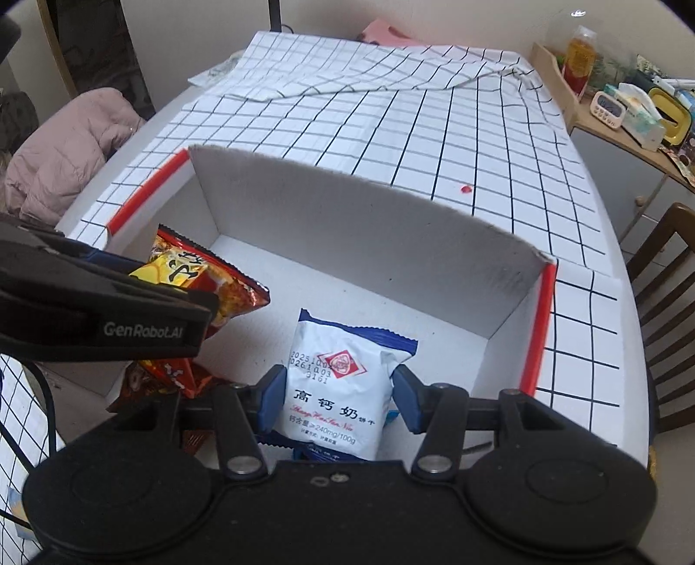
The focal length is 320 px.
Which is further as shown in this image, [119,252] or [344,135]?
[344,135]

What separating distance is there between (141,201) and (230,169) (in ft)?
0.24

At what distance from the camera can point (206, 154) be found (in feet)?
0.74

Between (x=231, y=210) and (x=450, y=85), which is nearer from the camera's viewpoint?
(x=231, y=210)

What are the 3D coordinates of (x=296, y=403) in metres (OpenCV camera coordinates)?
(-0.020, 0.048, 0.138)

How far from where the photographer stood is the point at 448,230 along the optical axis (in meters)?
0.19

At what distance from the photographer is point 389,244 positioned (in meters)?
0.22

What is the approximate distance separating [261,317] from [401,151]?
27.7cm

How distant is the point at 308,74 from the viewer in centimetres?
52.2

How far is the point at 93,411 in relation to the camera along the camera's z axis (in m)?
0.18

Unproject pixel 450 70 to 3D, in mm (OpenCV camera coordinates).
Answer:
(212, -441, 497)

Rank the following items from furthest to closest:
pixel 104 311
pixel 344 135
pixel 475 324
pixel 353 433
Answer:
pixel 344 135 → pixel 475 324 → pixel 353 433 → pixel 104 311

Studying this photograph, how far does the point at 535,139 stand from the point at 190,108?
60.3 cm

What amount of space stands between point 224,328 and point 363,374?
164mm

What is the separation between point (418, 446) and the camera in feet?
0.69

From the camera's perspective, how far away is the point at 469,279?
20.9cm

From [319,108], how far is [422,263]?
14.50 inches

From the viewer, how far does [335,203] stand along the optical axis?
0.21 meters

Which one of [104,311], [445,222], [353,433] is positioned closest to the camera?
[104,311]

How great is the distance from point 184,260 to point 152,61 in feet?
3.83

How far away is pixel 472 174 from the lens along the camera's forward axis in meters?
0.36

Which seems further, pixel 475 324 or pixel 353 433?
pixel 475 324

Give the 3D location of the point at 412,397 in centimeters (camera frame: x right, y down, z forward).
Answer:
(2.4, 3.5, 10.7)
